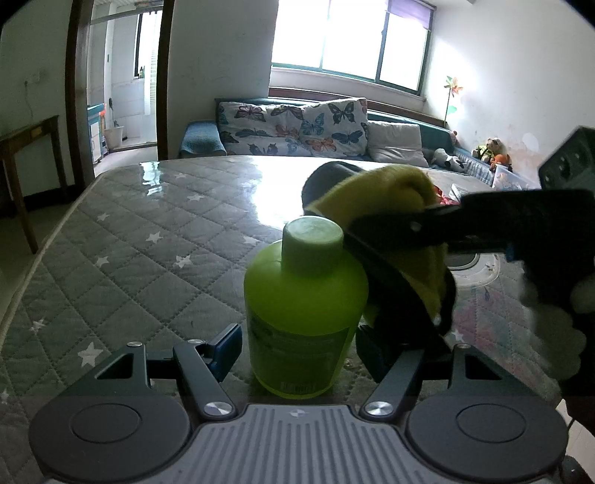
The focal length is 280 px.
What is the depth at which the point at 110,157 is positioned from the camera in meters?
2.588

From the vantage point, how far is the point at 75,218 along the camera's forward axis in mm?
322

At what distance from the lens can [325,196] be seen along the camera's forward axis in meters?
0.157

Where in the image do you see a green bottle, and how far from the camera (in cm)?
[302, 317], 11.6 cm

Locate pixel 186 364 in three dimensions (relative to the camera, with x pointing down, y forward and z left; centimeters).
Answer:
(3.3, 8.1, 3.7)

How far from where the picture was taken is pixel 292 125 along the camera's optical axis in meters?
1.697

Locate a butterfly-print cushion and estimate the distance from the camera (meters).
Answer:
[294,129], 1.710 meters

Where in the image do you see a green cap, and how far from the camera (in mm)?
[312,244], 110 mm

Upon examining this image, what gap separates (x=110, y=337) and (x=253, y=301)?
0.516ft

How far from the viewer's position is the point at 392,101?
2.537m

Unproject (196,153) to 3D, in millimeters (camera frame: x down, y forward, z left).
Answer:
(-488, 1112, 458)

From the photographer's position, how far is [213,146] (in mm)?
1167

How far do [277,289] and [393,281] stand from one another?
5.4cm

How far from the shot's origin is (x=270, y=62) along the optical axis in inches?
63.26

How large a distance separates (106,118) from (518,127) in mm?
4685

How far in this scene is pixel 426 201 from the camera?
14.8 cm

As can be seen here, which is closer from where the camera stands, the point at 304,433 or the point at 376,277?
the point at 304,433

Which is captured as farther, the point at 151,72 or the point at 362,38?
the point at 151,72

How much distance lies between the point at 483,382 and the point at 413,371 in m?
0.024

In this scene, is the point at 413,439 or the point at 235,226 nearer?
the point at 413,439
